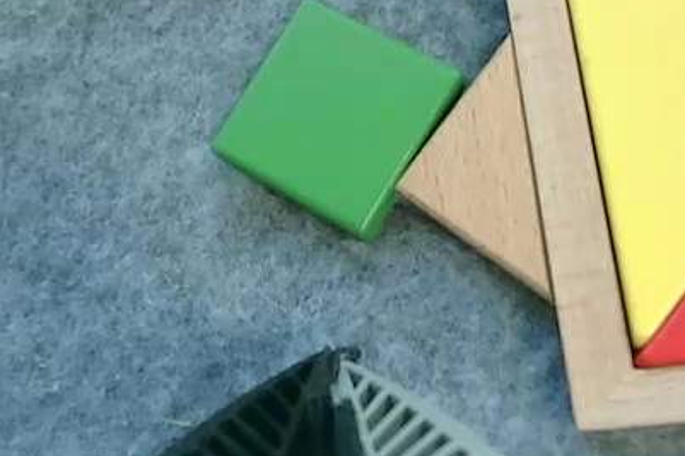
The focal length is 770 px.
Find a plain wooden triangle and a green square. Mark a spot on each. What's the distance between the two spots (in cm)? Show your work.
Plain wooden triangle: pixel (482, 173), depth ≈ 13.8 cm
Green square: pixel (337, 111), depth ≈ 14.5 cm
Difference across the image ≈ 2.9 cm
Depth difference = 14.5 − 13.8 = 0.7 cm
Straight-line distance = √(difference across the image² + depth difference²) = √(2.9² + 0.7²) = 3.0 cm
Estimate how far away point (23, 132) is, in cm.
17.7
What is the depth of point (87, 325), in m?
0.163
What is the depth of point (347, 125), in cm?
14.4
